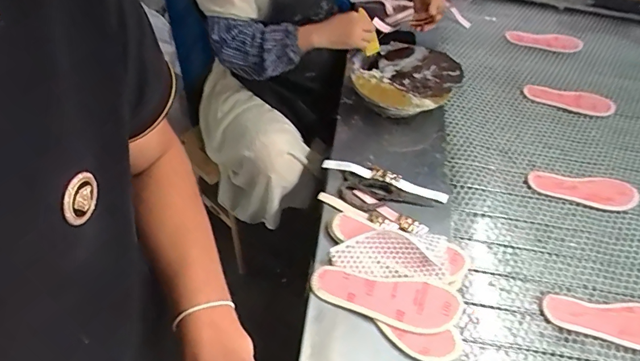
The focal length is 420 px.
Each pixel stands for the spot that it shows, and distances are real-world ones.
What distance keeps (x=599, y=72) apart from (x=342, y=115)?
812 mm

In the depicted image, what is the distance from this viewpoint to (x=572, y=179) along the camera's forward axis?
0.896m

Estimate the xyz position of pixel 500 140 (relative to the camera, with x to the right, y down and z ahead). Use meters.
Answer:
(0.430, -0.094, 0.994)

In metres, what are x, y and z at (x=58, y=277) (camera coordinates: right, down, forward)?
(-0.144, 0.053, 0.229)

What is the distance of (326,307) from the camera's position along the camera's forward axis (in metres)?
0.686

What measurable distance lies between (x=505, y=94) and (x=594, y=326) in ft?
1.975

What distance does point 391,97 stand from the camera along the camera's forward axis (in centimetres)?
90.6

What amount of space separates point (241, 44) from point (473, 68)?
670 mm

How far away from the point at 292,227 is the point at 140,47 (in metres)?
1.208

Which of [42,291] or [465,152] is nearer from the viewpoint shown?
[42,291]

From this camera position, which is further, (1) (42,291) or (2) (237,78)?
(2) (237,78)

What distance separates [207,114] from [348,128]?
0.403 meters

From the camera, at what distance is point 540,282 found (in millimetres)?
768

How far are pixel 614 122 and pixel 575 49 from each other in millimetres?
299

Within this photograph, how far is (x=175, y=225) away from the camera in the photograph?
367 millimetres

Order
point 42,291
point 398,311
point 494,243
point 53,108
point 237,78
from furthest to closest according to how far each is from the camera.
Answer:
1. point 237,78
2. point 494,243
3. point 398,311
4. point 42,291
5. point 53,108

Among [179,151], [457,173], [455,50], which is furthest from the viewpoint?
[455,50]

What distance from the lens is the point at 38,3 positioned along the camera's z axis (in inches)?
7.27

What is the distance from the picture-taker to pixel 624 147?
39.89 inches

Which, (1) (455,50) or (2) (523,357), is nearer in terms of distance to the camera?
(2) (523,357)

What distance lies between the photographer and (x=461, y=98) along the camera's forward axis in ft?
3.448

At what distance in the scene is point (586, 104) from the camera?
1.047 metres

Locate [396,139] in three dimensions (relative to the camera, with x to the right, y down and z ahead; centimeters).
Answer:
(17.6, -9.4, 96.1)
